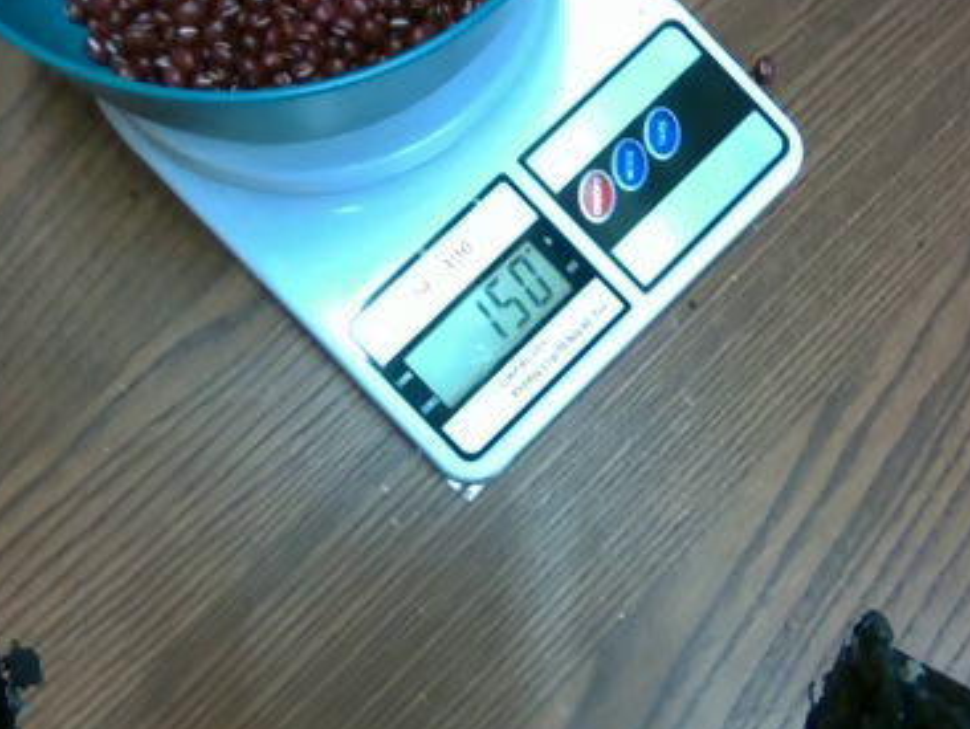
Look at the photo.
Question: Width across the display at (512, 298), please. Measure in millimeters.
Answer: Around 20 mm, I'd say.

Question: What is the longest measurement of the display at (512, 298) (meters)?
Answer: Around 0.051 m long.

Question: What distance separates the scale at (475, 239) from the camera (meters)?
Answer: I'd estimate 0.255 m.

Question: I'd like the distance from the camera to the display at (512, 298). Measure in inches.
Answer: About 10.0 in from the camera.

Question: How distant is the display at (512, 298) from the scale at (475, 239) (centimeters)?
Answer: The distance is about 2.0 cm.

